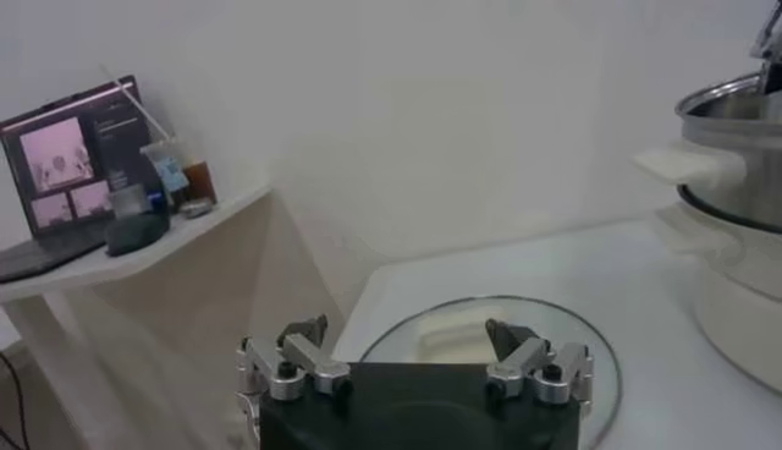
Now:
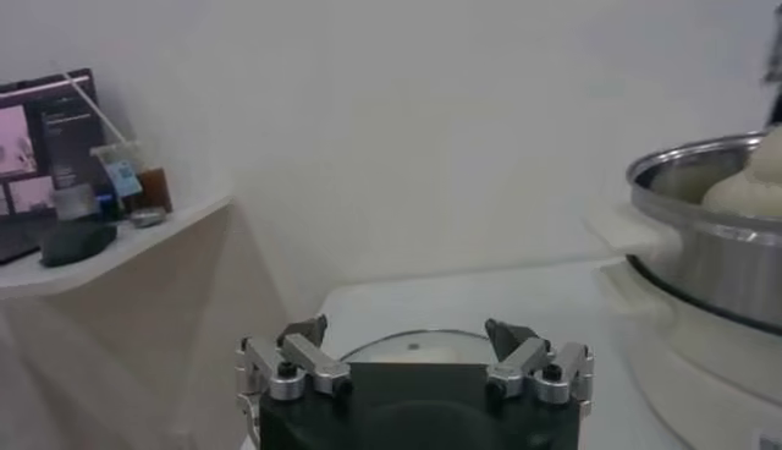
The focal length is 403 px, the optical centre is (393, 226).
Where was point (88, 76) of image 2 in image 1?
[132, 82]
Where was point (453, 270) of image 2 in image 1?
[495, 241]
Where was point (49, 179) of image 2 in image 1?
[105, 183]
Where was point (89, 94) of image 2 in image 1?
[136, 98]
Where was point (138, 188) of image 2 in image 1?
[185, 183]
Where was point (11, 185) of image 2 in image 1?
[72, 192]
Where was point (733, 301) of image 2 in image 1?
out of view
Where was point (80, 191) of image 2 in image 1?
[132, 191]
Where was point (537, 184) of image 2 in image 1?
[576, 145]
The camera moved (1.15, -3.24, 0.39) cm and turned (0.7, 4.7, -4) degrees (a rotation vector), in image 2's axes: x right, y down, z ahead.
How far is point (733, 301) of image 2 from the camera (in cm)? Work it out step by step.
Same point in image 1: out of view, so can't triangulate
Depth by eye ≈ 25.6 cm
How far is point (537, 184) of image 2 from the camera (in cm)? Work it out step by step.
Same point in image 1: (576, 145)
Lens distortion: small
With the camera's turn undone = (576, 145) rotated by (-0.7, -4.7, 4) degrees = (542, 164)
Parallax in y = 164 − 184 = -20 px
Pixels from centre = 164 − 226 = -62 px
Depth = (focal length × move down − pixels from centre × move ahead) / parallax = (403 × (-3.24) − (-62) × 0.39) / (-20) = (-1305.72 − (-24.18)) / (-20) = -1281.54 / (-20) = 64.1 cm
